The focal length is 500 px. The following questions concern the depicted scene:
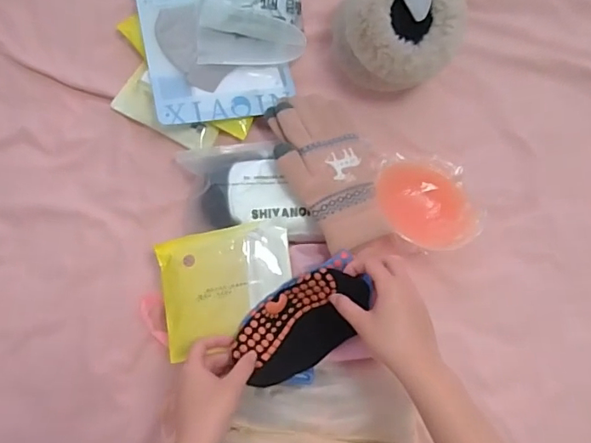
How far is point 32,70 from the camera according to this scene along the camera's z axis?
2.034 ft

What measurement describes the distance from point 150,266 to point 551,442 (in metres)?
0.510

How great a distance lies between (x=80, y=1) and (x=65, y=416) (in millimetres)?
518

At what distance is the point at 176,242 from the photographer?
22.25 inches

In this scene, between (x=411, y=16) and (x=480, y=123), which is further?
(x=480, y=123)

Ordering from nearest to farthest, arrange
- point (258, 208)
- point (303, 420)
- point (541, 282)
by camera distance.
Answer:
point (303, 420) < point (258, 208) < point (541, 282)

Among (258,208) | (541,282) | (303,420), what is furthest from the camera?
(541,282)

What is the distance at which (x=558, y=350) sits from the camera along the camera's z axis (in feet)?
2.094

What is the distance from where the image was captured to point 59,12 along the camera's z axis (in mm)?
630

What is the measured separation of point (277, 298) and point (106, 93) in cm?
34.3

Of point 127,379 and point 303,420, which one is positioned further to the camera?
point 127,379

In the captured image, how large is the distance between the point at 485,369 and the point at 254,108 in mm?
410

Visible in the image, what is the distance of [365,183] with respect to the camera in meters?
0.588

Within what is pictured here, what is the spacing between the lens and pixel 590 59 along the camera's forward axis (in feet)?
2.237

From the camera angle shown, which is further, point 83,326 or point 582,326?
point 582,326

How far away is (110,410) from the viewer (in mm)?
579

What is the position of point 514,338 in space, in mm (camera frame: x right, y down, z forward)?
(258, 138, 629)

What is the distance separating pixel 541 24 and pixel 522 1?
0.130 ft

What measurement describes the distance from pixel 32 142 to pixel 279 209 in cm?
33.0

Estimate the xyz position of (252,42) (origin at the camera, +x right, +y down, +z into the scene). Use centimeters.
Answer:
(-5.6, -22.9, 62.5)

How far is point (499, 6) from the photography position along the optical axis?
2.231 feet

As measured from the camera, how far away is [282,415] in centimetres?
52.1

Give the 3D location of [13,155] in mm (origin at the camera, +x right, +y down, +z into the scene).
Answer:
(-359, -84, 611)
